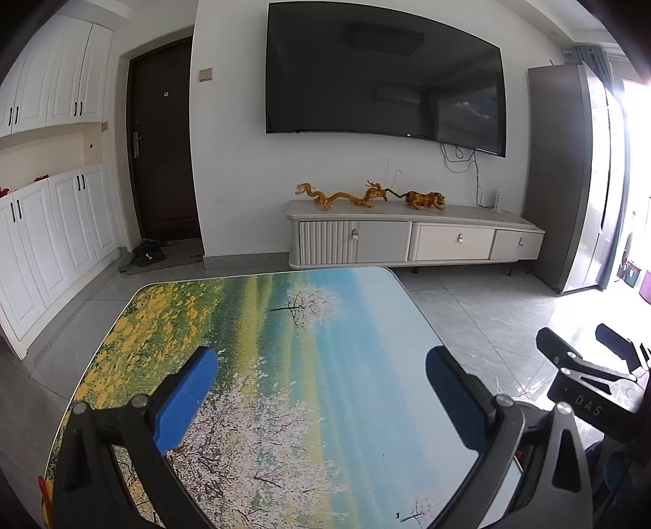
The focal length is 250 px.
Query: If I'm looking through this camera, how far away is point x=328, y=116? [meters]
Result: Roughly 1.132 m from the viewpoint.
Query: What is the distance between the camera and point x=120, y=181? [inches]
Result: The depth is 61.8 in.
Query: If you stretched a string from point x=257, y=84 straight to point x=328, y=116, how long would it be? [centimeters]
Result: They're about 45.0 cm apart.
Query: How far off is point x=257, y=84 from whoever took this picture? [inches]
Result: 41.7 in.
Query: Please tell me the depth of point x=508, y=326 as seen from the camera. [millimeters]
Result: It's 998 mm away.
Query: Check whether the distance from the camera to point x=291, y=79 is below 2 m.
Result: yep
